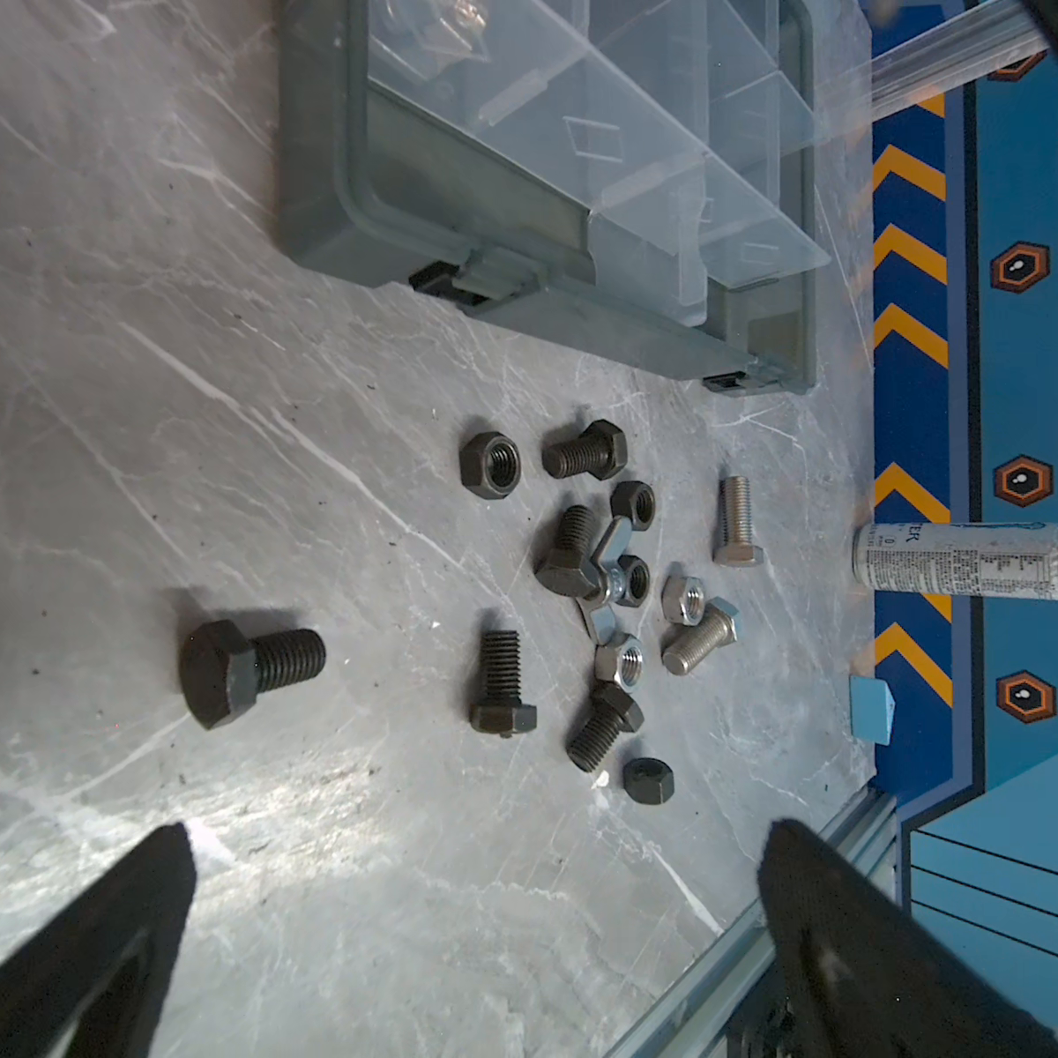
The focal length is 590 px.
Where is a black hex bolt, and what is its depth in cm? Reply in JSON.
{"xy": [234, 666], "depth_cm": 14.0}
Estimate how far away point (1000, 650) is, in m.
0.59
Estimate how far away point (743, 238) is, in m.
0.29
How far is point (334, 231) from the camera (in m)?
0.14
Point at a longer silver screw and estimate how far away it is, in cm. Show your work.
Pixel: (716, 629)
Edge pixels: (674, 674), (735, 607)
Size in pixels = sqrt((735 - 674)^2 + (674 - 607)^2) = 91 px
Physical size ≈ 5.1 cm
Depth = focal length * physical size / size in pixels = 590 * 5.1 / 91 = 33.1 cm
